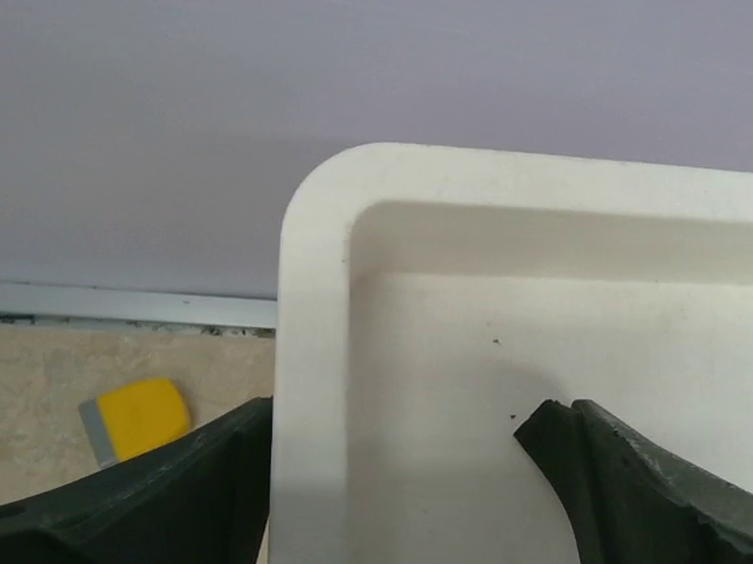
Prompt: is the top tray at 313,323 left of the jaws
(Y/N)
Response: Y

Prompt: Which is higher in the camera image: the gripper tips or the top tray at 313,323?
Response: the top tray at 313,323

